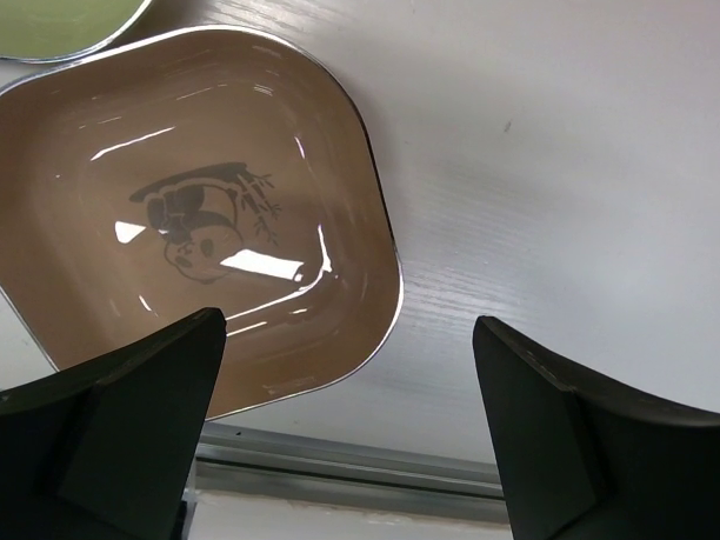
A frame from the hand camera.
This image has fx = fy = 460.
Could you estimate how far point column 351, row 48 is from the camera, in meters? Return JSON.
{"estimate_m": 0.179}
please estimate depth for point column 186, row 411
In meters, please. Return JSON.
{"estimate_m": 0.122}
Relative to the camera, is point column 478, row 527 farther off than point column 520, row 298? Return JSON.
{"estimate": true}
